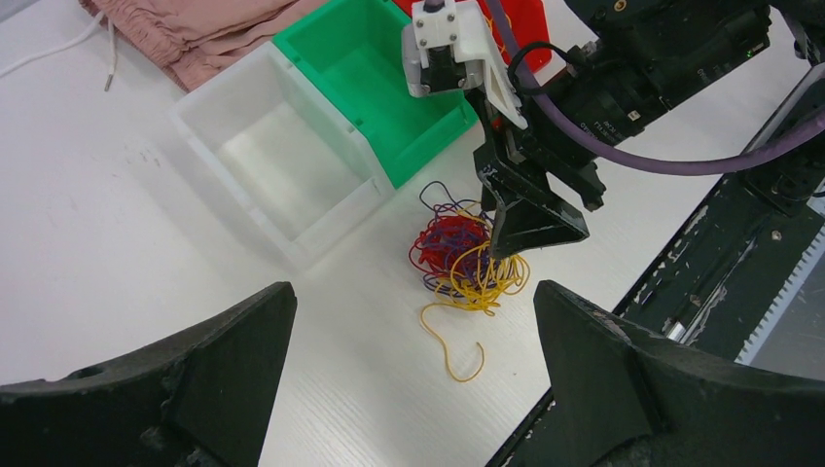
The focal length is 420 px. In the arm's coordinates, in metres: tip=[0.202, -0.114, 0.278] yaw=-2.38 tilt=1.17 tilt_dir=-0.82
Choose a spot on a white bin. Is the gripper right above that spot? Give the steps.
White bin: at (287, 155)
Spot straight below the gripper: (407, 334)
Gap right in the picture ~ -0.128 m
Gap up in the picture ~ 0.186 m
Picture right, in the arm's axes = (cos(yaw), sin(yaw)) = (cos(-2.38), sin(-2.38)) = (-0.724, -0.690)
Picture up, in the arm's axes = (-sin(yaw), cos(yaw)) = (0.690, -0.724)
Move = gap right * picture right + gap up * picture up = -0.128 * (-0.724, -0.690) + 0.186 * (0.690, -0.724) = (0.221, -0.046) m
Target = tip + move = (0.202, -0.114) + (0.221, -0.046) = (0.423, -0.160) m
Length of the move = sqrt(0.221**2 + (-0.046)**2) = 0.226 m
Lined up (within 0.02 m)? 0.226 >= 0.02, so no
